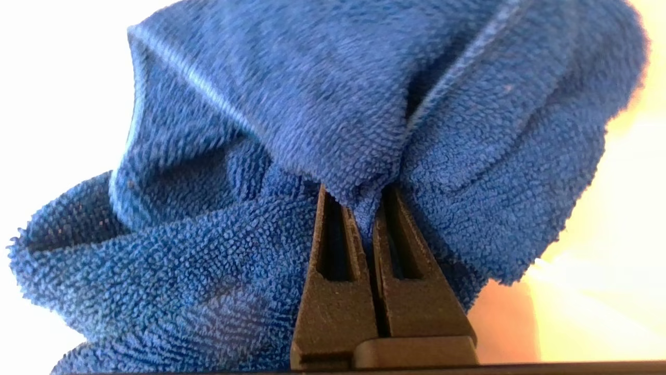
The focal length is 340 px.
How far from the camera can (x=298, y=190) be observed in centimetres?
11.9

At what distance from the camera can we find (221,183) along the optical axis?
0.130 meters
